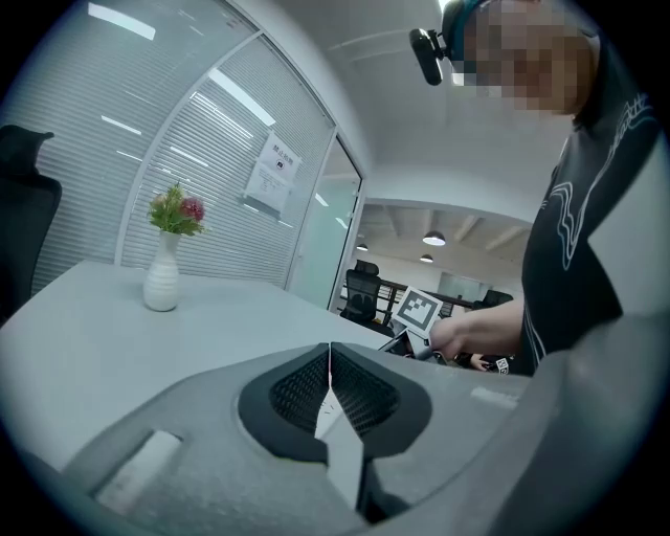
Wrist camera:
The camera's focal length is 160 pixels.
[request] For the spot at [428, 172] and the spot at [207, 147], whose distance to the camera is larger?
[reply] spot at [428, 172]
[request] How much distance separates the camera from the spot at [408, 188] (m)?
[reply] 2.14
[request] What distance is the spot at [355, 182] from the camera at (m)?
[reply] 2.25
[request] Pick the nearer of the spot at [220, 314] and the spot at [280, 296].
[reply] spot at [220, 314]
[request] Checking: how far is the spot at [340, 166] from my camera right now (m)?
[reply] 1.83
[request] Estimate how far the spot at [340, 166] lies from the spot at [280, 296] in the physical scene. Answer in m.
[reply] 1.81
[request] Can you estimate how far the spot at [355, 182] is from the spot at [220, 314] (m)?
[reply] 2.43
